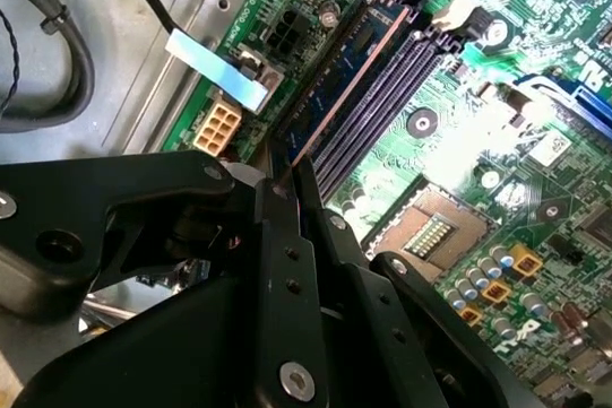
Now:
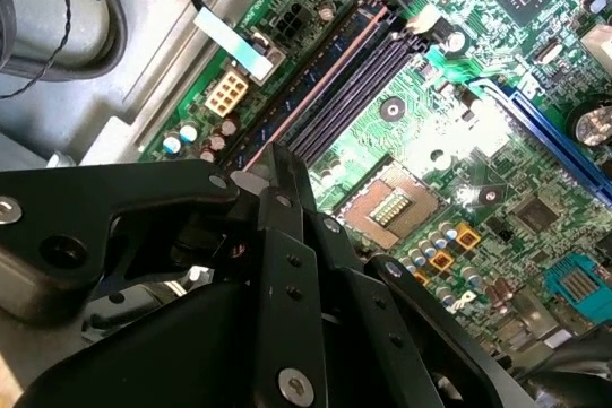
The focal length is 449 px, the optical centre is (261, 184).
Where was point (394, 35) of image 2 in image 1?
[417, 34]
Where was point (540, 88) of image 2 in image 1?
[608, 77]
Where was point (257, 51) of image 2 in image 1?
[246, 76]
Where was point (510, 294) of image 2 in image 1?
[584, 322]
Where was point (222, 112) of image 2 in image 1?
[214, 151]
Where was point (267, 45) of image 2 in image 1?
[259, 65]
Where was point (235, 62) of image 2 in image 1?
[222, 92]
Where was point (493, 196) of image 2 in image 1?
[555, 211]
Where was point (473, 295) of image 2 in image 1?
[536, 324]
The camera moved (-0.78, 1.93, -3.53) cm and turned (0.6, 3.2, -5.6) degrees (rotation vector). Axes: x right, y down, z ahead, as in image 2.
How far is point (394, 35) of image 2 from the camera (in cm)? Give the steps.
Same point in image 1: (417, 34)
Lens distortion: small
With the camera's turn undone = (417, 34) rotated by (-0.6, -3.2, 5.6) degrees = (402, 56)
Parallax in y = 56 - 35 = 21 px
Pixels from centre = 56 - 184 = -128 px
Depth = (focal length * move down - pixels from centre * move ahead) / parallax = (449 * 1.93 - (-128) * (-3.53)) / 21 = (866.57 - 451.84) / 21 = 414.73 / 21 = 19.7 cm
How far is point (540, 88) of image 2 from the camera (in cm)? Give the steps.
Same point in image 1: (608, 77)
Lens distortion: small
With the camera's turn undone = (608, 77) rotated by (-0.6, -3.2, 5.6) degrees = (577, 118)
Parallax in x = 577 - 540 = 37 px
Pixels from centre = 577 - 261 = 316 px
Depth = (focal length * move right - pixels from centre * move ahead) / parallax = (449 * (-0.78) - 316 * (-3.53)) / 37 = (-350.22 - (-1115.48)) / 37 = 765.26 / 37 = 20.7 cm
